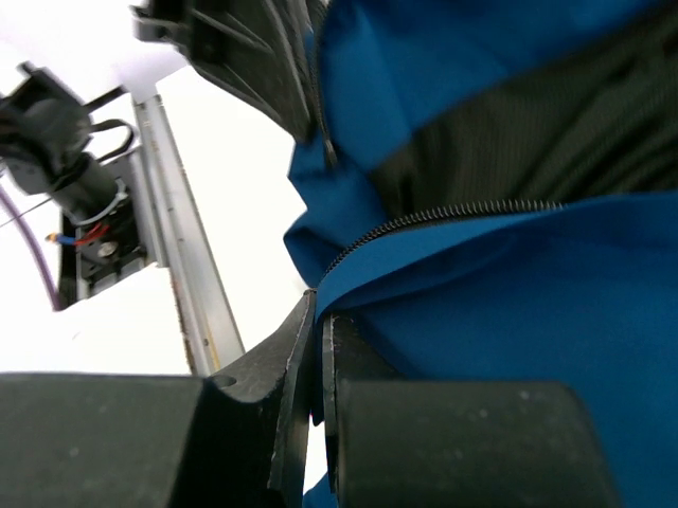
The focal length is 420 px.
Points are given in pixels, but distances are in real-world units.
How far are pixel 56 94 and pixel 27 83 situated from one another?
24 millimetres

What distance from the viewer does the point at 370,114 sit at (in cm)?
16.3

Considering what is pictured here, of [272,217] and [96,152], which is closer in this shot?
[272,217]

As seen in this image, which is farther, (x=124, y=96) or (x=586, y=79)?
(x=124, y=96)

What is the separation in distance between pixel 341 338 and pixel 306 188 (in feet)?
0.30

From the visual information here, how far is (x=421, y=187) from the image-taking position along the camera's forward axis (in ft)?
0.57

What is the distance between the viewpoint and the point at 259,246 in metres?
0.36

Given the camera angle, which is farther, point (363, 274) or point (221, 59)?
point (221, 59)

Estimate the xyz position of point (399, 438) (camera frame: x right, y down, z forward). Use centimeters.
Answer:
(0.5, 1.4, 3.2)

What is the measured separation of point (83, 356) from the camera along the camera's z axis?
0.35m

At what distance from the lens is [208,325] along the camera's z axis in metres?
0.33

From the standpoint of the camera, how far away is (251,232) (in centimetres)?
37.9

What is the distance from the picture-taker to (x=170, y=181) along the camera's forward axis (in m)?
0.49

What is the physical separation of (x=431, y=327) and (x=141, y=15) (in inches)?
7.25

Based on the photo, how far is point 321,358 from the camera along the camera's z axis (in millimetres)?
96

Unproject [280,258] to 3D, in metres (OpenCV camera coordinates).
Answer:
(-0.050, -0.001, 0.349)

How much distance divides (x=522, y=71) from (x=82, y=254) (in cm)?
44.4

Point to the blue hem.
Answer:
[498, 286]
